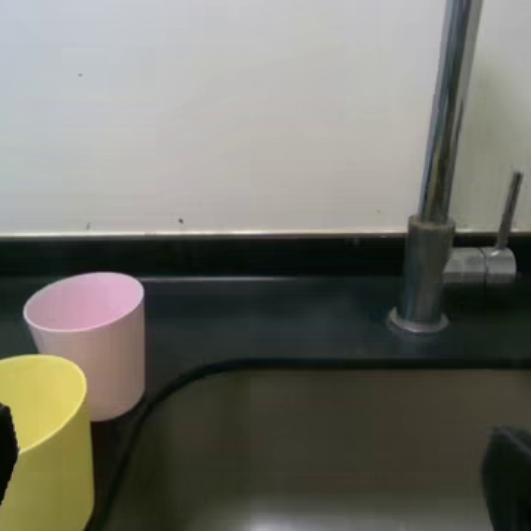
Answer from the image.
The left-right offset of the yellow cup at pixel (36,384) with respect to the end effector is twelve centimetres to the left.
The lateral offset of the pink cup at pixel (65,314) from the gripper fingertips is thirteen centimetres to the left.
For the fingers to line up with the faucet at pixel (438,264), the hand should shift fourteen centimetres to the right.
